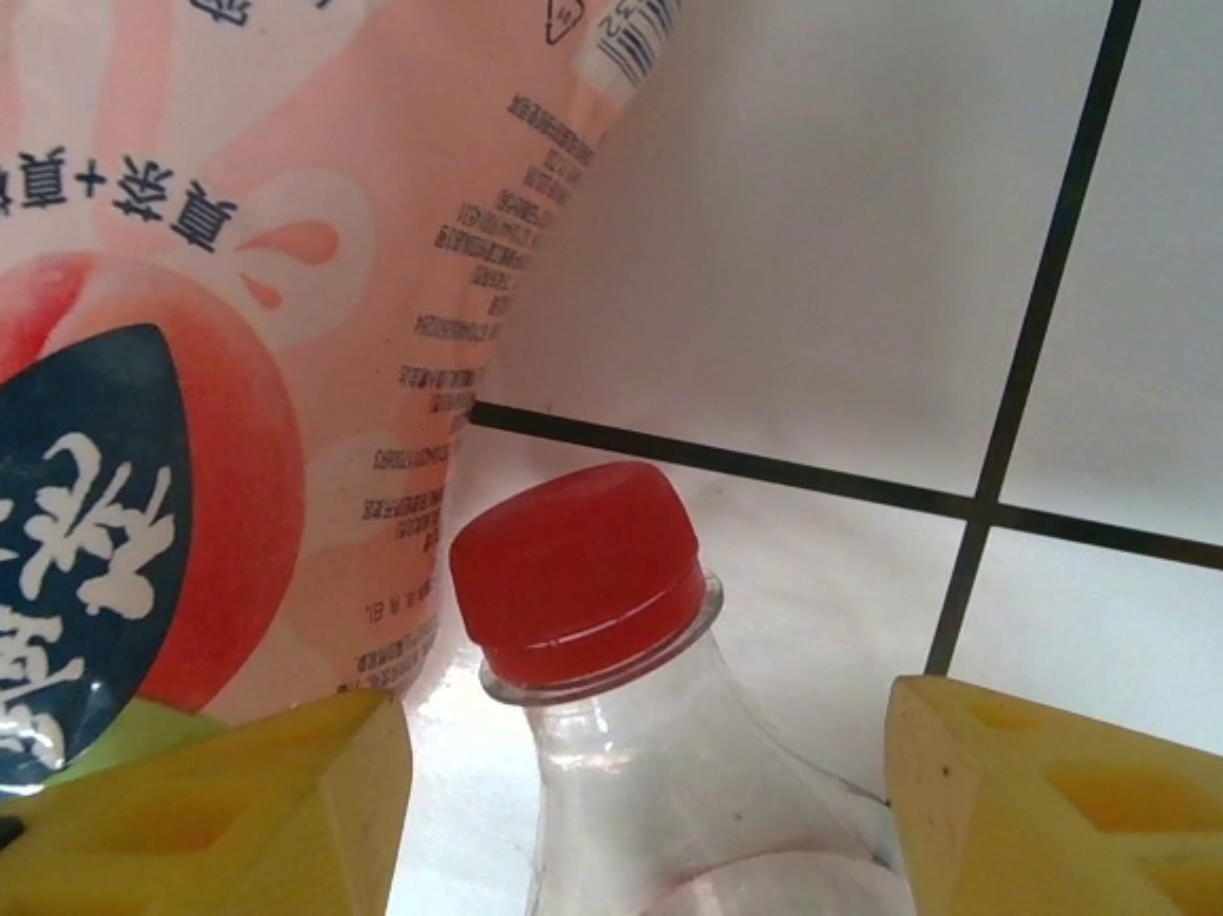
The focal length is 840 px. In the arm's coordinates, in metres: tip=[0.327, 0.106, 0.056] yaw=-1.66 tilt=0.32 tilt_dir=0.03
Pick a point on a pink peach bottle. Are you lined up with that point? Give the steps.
Pink peach bottle: at (159, 324)
Going straight down, the gripper lands at: (643, 694)
Error right in the picture ≈ -0.041 m
Error up in the picture ≈ 0.047 m
Picture right, in the arm's axes = (cos(yaw), sin(yaw)) = (cos(-1.66), sin(-1.66)) = (-0.089, -0.996)
Picture up, in the arm's axes = (-sin(yaw), cos(yaw)) = (0.996, -0.089)
Move = error right · picture right + error up · picture up = -0.041 · (-0.089, -0.996) + 0.047 · (0.996, -0.089) = (0.050, 0.037) m
Target = tip + move = (0.327, 0.106) + (0.050, 0.037) = (0.377, 0.143) m
Length of the move = √(0.050² + 0.037²) = 0.062 m
Lined up (within 0.02 m)? 0.062 ≥ 0.02, so no
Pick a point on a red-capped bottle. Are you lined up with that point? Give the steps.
Red-capped bottle: at (582, 591)
Going straight down, the gripper lands at: (643, 694)
Error right in the picture ≈ -0.006 m
Error up in the picture ≈ 0.015 m
Picture right, in the arm's axes = (cos(yaw), sin(yaw)) = (cos(-1.66), sin(-1.66)) = (-0.089, -0.996)
Picture up, in the arm's axes = (-sin(yaw), cos(yaw)) = (0.996, -0.089)
Move = error right · picture right + error up · picture up = -0.006 · (-0.089, -0.996) + 0.015 · (0.996, -0.089) = (0.015, 0.005) m
Target = tip + move = (0.327, 0.106) + (0.015, 0.005) = (0.342, 0.111) m
Length of the move = √(0.015² + 0.005²) = 0.016 m
Lined up (within 0.02 m)? 0.016 < 0.02, so yes
